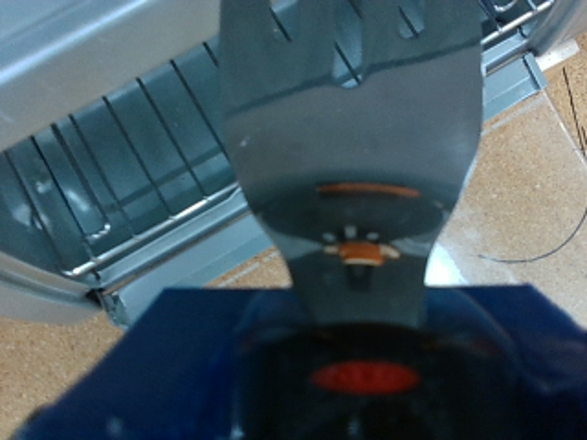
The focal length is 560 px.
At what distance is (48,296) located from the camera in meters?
0.252

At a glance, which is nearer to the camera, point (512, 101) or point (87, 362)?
point (512, 101)

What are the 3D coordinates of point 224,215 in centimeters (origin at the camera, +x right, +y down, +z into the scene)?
(-4.3, -0.2, 30.8)

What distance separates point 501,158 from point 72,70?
1.028 feet

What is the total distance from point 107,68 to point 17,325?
0.915 ft

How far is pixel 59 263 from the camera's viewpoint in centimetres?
25.4

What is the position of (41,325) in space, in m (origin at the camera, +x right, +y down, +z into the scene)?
(-0.176, 0.072, 0.380)

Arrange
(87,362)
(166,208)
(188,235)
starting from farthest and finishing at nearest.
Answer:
(87,362)
(188,235)
(166,208)

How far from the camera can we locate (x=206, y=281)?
1.042ft

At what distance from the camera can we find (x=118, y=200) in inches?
10.18

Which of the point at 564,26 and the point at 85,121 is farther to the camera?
the point at 564,26

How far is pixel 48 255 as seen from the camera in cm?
25.3

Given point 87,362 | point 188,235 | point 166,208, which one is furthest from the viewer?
point 87,362

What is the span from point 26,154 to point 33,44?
0.122 m

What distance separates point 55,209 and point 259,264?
0.154 m

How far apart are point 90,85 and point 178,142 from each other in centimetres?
9.6

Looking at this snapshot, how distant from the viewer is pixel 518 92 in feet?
1.094

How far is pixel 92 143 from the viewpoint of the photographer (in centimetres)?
26.3

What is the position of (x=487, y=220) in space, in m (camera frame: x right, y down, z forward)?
(0.127, 0.001, 0.390)

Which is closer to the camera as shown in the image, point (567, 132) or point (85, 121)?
point (85, 121)

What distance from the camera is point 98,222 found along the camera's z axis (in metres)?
0.259

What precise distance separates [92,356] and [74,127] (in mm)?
178

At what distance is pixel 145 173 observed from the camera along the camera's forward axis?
0.259 metres
